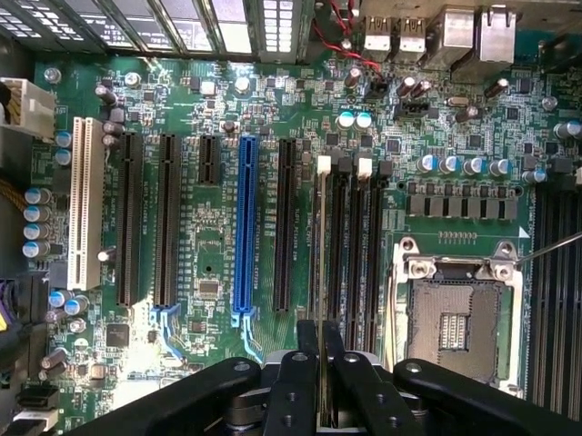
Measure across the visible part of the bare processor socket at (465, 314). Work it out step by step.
Physical span ≈ 7.6 cm
Opposite edges: (387, 311), (521, 317)
Span in the image = √((521 - 387)² + (317 - 311)²) = 134 px
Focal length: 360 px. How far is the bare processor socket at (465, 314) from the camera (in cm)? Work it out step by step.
Depth = focal length × physical span / span in the image = 360 × 7.6 / 134 = 20.4 cm
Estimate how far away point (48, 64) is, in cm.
18.7
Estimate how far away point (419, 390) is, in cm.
9.4
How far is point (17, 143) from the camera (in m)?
0.181
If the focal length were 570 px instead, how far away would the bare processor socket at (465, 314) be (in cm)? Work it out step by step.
Depth = focal length × physical span / span in the image = 570 × 7.6 / 134 = 32.3 cm
